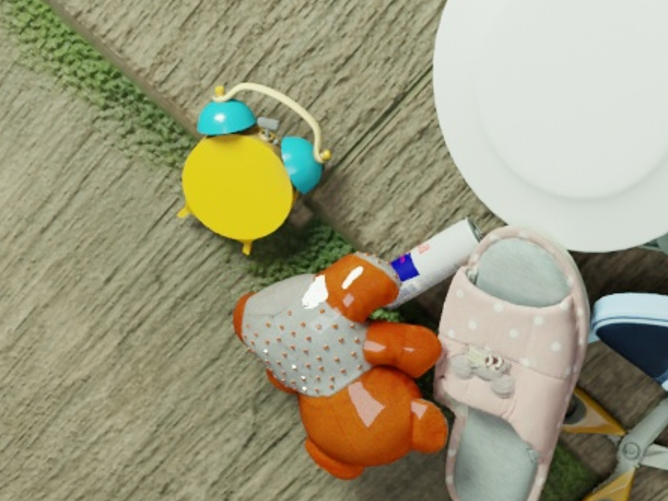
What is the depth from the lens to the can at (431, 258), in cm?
107.2
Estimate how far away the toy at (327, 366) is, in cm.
107.4
